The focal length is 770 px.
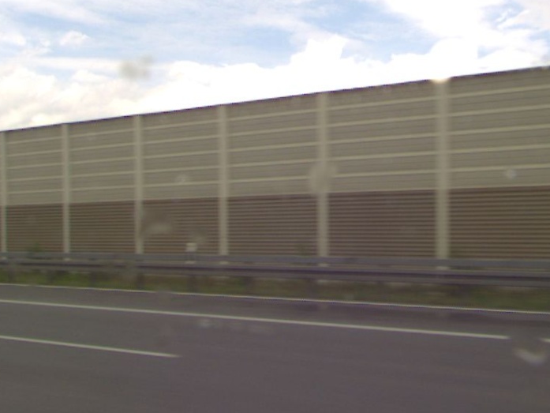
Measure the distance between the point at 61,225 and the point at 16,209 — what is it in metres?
2.82

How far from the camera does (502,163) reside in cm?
2074

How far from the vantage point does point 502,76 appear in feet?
68.0

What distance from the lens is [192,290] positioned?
2175cm

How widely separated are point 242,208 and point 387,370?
17.5 metres

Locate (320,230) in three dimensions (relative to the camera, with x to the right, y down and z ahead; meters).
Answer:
(1.45, 0.74, 24.01)

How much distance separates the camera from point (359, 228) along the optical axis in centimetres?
2316

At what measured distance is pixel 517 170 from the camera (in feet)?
67.3

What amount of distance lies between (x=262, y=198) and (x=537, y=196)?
904cm

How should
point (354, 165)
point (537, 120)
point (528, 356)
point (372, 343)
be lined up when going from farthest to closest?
1. point (354, 165)
2. point (537, 120)
3. point (372, 343)
4. point (528, 356)

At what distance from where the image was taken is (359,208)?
2314cm

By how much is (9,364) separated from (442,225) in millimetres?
14669

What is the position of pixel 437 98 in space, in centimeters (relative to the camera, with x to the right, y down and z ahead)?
(466, -295, 2188)

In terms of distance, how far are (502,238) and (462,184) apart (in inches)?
74.6

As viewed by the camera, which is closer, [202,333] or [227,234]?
[202,333]

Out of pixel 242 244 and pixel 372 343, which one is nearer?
pixel 372 343

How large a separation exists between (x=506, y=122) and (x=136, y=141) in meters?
14.1

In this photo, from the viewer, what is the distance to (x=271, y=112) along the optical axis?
997 inches

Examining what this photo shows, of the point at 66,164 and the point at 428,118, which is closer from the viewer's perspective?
the point at 428,118

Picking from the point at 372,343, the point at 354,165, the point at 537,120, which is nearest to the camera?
the point at 372,343

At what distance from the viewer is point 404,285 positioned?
21590mm

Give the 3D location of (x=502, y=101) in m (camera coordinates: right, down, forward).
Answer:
(6.19, -2.74, 20.78)

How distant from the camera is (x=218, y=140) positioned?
87.7 feet
